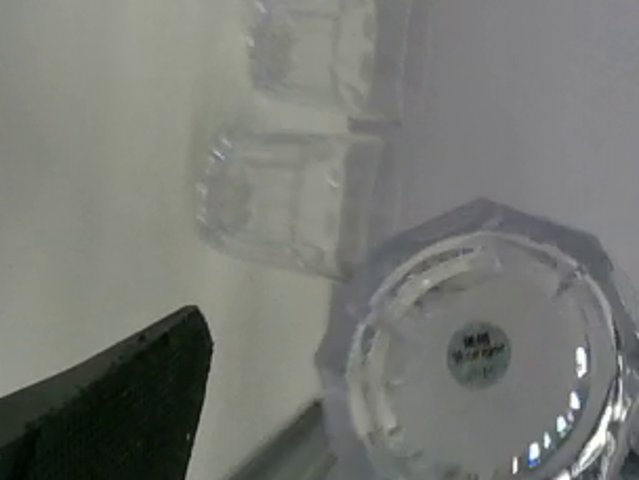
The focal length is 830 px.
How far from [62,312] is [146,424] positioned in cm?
21.9

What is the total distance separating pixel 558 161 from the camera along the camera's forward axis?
0.731m

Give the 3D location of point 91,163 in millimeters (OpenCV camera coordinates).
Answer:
(-87, -30, 335)

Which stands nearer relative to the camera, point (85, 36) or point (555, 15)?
point (85, 36)

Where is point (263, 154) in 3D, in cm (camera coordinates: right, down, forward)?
(-2.9, -4.7, 46.1)

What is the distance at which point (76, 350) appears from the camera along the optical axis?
344 millimetres

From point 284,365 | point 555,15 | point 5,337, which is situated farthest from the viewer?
point 555,15

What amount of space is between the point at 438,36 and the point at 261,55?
0.323m

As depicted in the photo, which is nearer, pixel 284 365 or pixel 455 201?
pixel 284 365

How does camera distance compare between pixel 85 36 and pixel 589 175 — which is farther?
pixel 589 175

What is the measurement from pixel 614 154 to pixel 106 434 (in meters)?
0.679

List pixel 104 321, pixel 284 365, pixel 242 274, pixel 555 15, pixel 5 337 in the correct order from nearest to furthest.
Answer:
pixel 5 337 → pixel 104 321 → pixel 242 274 → pixel 284 365 → pixel 555 15

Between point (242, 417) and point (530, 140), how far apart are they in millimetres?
370

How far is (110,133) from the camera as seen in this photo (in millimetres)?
345

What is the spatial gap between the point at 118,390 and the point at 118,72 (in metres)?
0.250

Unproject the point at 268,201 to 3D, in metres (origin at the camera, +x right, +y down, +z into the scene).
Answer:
(-0.027, -0.021, 0.458)

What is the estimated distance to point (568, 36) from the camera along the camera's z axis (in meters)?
0.719

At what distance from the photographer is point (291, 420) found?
0.658m

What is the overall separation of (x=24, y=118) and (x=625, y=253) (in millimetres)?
571

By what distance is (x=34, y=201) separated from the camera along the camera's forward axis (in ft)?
0.999

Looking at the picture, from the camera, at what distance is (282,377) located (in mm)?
615

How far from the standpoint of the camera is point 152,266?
39.5cm

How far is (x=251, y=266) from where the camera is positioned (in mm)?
522
